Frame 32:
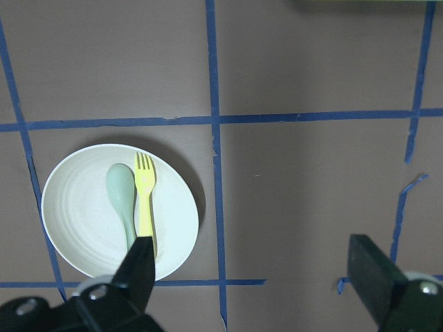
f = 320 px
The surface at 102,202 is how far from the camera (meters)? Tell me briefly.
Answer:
The surface at 102,202 sits about 0.431 metres away.
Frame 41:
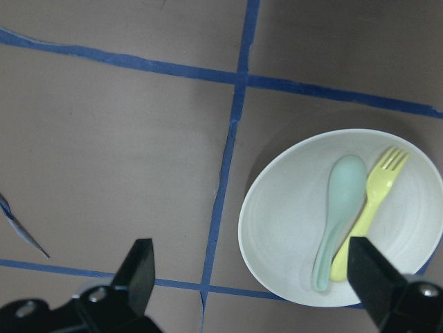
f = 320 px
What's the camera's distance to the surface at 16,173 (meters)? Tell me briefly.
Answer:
Looks like 0.311 metres.
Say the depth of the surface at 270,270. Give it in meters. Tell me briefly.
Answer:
Roughly 0.344 metres from the viewpoint.
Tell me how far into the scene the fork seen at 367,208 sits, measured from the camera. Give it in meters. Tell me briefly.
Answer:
Maybe 0.316 metres.
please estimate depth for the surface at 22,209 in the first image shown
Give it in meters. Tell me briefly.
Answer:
Approximately 0.435 metres.
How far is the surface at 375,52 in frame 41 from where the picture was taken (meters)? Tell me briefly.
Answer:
It's about 0.272 metres away.
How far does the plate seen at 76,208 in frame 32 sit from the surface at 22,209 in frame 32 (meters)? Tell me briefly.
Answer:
Straight line: 0.074 metres.
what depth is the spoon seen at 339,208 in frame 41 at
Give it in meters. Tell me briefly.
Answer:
Roughly 0.319 metres from the viewpoint.
